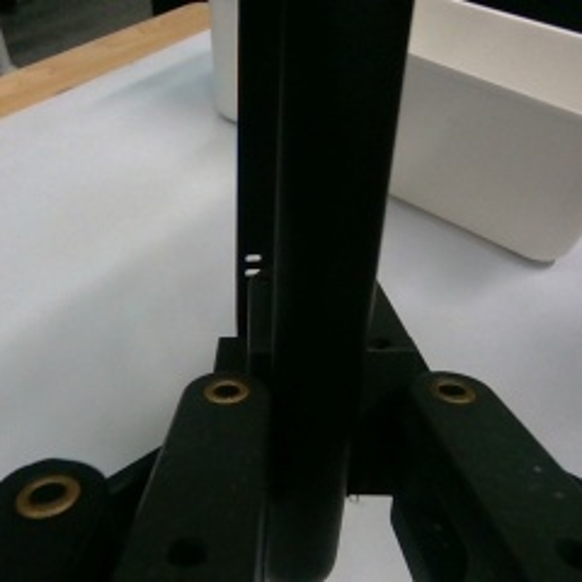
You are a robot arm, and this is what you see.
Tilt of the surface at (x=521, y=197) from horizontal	84°
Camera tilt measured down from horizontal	47°
